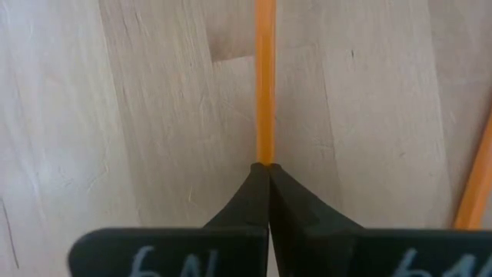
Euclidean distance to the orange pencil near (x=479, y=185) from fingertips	7.5 cm.
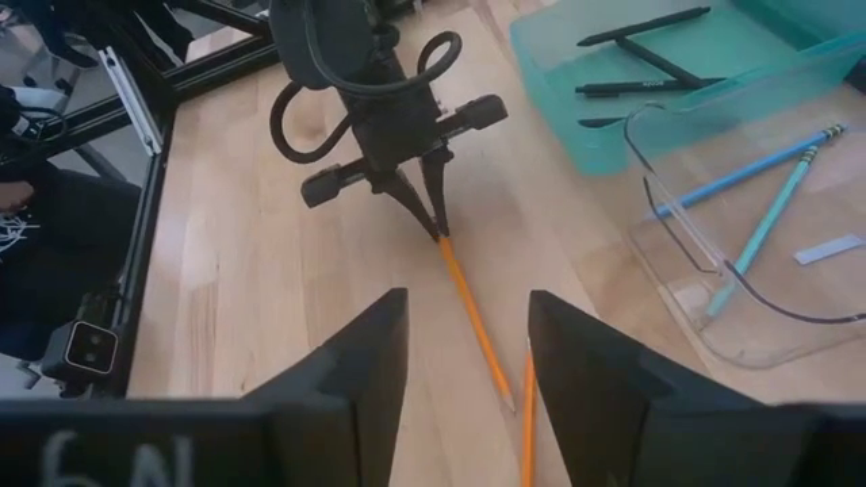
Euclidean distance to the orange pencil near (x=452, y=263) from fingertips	27.5 cm.
